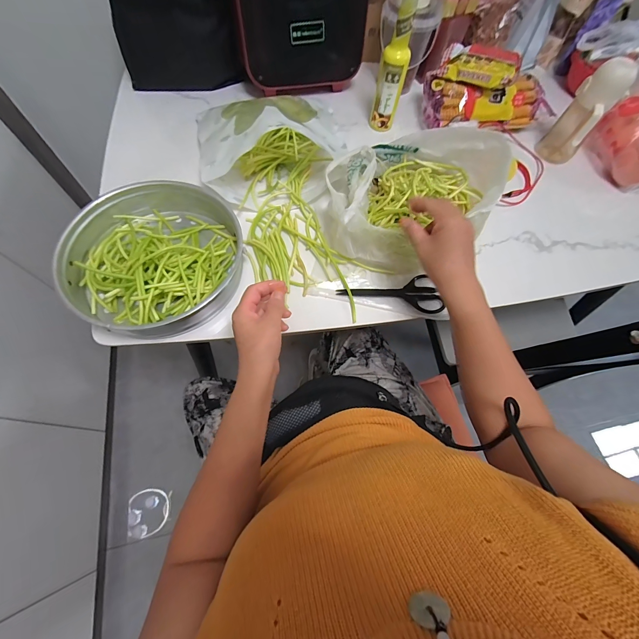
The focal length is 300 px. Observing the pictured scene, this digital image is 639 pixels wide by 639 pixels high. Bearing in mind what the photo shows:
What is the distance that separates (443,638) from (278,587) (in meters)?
0.102

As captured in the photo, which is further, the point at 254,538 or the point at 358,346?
the point at 358,346

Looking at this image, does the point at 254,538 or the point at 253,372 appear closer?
the point at 254,538

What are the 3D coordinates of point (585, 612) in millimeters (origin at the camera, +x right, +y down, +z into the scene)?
(134, 147, 152)

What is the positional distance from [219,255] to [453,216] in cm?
35.8

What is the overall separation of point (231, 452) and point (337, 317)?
25.3cm

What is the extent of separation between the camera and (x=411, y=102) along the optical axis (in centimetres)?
73.3

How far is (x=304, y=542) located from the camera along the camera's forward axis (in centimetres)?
22.0

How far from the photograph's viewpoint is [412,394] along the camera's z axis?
0.567m

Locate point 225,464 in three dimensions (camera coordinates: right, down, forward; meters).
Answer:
(-0.097, 0.150, 0.311)

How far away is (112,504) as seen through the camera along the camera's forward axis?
0.986 meters

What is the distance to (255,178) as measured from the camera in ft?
1.923

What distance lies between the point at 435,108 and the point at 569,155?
12.36 inches

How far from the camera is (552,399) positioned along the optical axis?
124.7 centimetres

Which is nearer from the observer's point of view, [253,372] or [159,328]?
[253,372]

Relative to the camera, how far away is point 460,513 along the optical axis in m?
0.215

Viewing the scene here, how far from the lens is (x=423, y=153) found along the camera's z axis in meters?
0.524

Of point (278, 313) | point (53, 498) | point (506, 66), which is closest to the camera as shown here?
point (278, 313)

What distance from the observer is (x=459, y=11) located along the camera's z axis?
0.655 meters

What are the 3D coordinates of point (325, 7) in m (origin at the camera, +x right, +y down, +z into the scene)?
(0.011, -0.609, 0.589)

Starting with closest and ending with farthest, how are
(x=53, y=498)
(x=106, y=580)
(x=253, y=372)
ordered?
(x=253, y=372), (x=53, y=498), (x=106, y=580)

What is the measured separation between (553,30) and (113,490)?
6.069 ft

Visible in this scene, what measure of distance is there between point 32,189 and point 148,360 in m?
0.639
